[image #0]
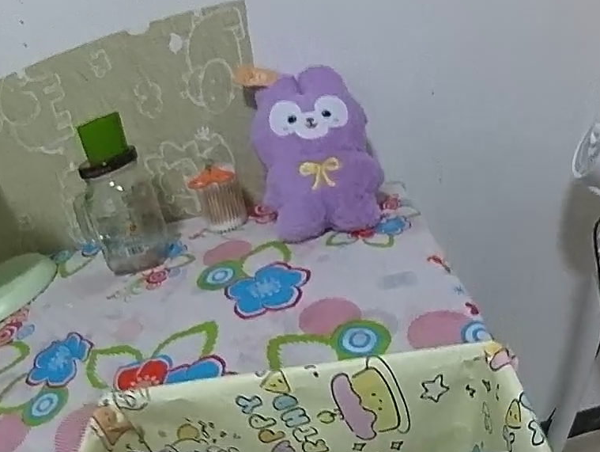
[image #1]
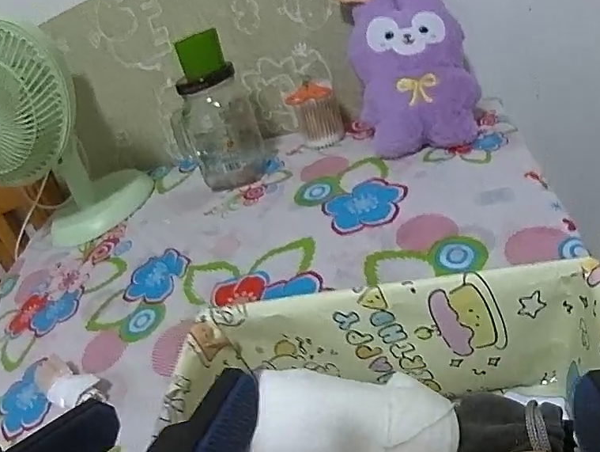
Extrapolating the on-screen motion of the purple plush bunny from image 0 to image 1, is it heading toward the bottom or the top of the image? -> The top
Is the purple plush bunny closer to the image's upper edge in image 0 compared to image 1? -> No
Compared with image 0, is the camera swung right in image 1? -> No
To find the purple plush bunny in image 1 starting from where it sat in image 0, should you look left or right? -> Right
